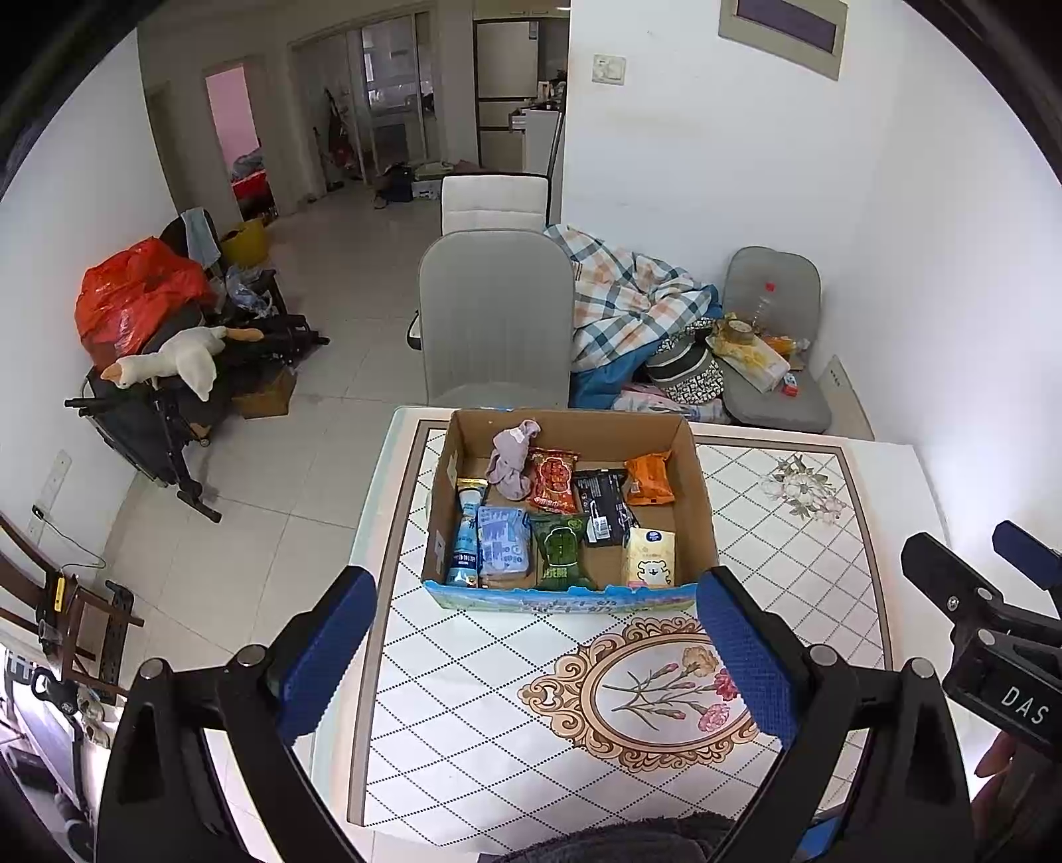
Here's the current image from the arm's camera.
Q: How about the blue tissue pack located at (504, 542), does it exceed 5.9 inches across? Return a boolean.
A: False
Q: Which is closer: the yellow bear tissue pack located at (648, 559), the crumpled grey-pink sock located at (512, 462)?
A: Comparing the yellow bear tissue pack located at (648, 559) with the crumpled grey-pink sock located at (512, 462), the nearer to the camera is the yellow bear tissue pack.
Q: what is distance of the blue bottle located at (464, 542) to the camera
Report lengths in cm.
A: Relative to the camera, the blue bottle located at (464, 542) sits at a depth of 51 centimetres.
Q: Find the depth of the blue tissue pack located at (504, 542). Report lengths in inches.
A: The camera is separated from the blue tissue pack located at (504, 542) by 20 inches.
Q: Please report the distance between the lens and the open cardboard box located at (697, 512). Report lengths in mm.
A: The open cardboard box located at (697, 512) has a depth from the camera of 488 millimetres.
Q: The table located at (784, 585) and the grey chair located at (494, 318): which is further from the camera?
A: When the table located at (784, 585) and the grey chair located at (494, 318) are compared by camera distance, the farther is the grey chair.
